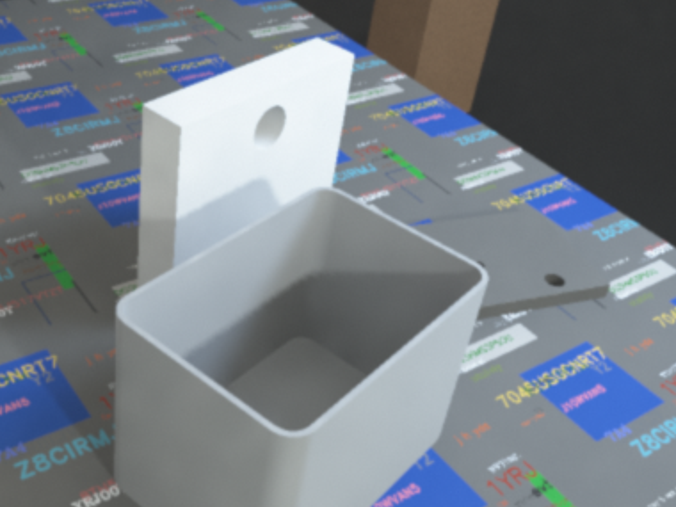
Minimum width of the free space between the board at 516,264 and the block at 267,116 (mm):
75
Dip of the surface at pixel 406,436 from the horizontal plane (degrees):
90
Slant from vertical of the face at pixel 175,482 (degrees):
0
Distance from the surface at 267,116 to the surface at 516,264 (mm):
282
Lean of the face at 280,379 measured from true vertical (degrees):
90
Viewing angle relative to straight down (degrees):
54
